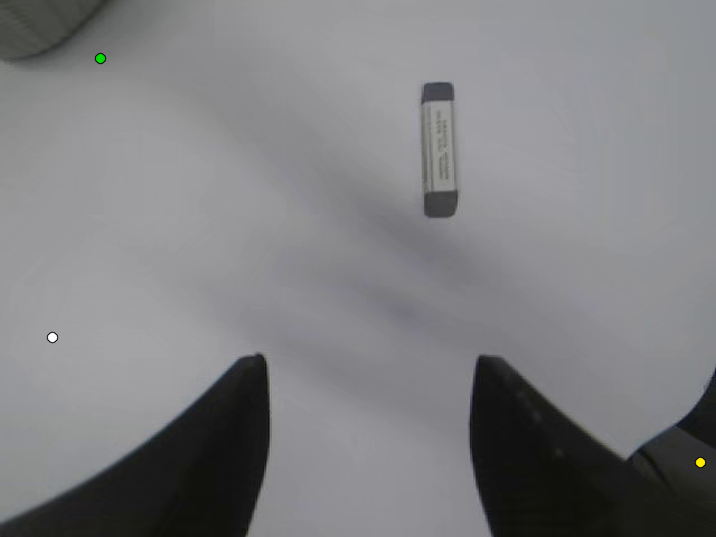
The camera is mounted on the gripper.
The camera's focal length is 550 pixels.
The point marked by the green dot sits 0.259m from the camera.
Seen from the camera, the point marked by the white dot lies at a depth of 0.248m.
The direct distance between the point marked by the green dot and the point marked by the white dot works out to 0.130m.
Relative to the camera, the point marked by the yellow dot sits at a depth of 0.282m.
